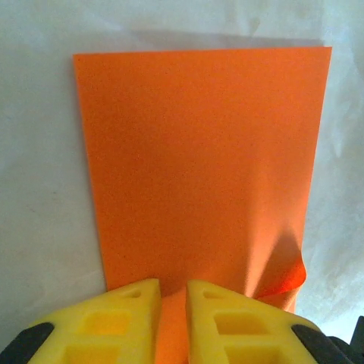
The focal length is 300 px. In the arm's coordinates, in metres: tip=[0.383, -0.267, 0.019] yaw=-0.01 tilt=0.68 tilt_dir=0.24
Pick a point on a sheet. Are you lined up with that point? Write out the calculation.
Sheet: at (197, 151)
Spot straight below the gripper: (166, 289)
Offset right in the picture ≈ 0.010 m
Offset up in the picture ≈ 0.044 m
Picture right, in the arm's axes = (cos(yaw), sin(yaw)) = (cos(-0.01), sin(-0.01)) = (1.000, -0.010)
Picture up, in the arm's axes = (-sin(yaw), cos(yaw)) = (0.010, 1.000)
Move = offset right × picture right + offset up × picture up = 0.010 × (1.000, -0.010) + 0.044 × (0.010, 1.000) = (0.010, 0.044) m
Goal = tip + move = (0.383, -0.267) + (0.010, 0.044) = (0.393, -0.223) m
Length of the move = √(0.010² + 0.044²) = 0.045 m
Lined up (within 0.02 m)? 0.045 ≥ 0.02, so no
